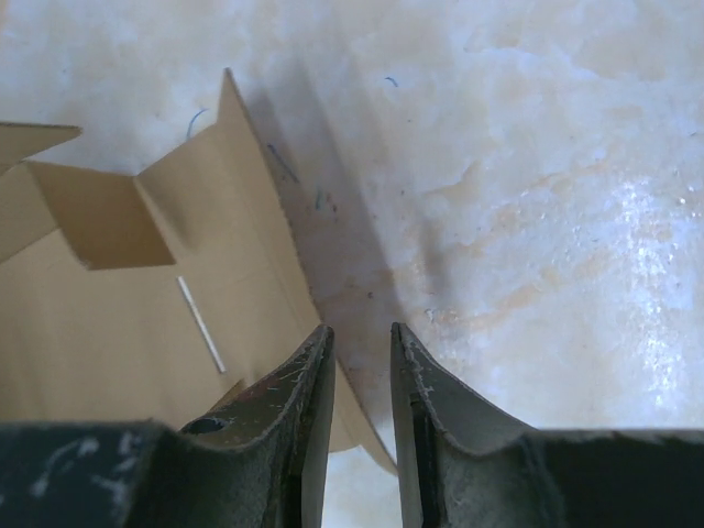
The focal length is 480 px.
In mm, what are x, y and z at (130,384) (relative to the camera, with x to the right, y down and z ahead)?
(-136, 74, 297)

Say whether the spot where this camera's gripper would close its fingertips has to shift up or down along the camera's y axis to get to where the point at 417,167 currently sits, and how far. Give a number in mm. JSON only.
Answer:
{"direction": "up", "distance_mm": 65}

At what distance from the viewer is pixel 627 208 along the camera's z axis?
7.48 inches

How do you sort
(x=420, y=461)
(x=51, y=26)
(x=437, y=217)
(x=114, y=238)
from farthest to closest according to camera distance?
(x=51, y=26) > (x=114, y=238) > (x=437, y=217) > (x=420, y=461)

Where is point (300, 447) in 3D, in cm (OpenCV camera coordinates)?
(-0.9, 3.2, 8.4)

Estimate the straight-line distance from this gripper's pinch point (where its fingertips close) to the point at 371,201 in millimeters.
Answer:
93

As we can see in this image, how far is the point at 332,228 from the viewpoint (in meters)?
0.235

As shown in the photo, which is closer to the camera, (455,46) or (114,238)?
(455,46)

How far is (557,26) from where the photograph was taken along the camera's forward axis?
0.188 m

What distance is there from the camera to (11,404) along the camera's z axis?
1.112ft

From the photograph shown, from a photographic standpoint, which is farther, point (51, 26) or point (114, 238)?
point (51, 26)

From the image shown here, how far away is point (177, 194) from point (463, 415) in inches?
8.82

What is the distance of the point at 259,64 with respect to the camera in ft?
0.767

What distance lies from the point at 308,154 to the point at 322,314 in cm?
8.0

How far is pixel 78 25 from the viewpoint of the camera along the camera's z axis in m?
0.265

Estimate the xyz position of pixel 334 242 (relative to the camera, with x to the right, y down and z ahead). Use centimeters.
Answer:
(-0.8, -1.1, 23.6)

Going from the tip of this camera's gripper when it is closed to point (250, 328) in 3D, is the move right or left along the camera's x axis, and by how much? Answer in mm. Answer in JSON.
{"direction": "left", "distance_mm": 59}

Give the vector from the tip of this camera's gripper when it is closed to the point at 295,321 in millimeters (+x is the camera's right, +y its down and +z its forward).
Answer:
(-33, 9, 104)

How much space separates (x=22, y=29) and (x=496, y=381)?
1.059 feet

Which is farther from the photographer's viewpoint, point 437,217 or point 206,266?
point 206,266

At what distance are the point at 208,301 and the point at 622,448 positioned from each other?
256 mm

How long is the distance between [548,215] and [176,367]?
0.722 ft

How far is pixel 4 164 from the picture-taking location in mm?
205

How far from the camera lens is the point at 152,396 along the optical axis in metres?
0.293

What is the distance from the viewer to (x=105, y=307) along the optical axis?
291mm

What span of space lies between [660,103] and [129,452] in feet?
0.704

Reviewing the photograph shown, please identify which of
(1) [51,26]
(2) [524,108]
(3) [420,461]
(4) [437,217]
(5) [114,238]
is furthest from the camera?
(1) [51,26]
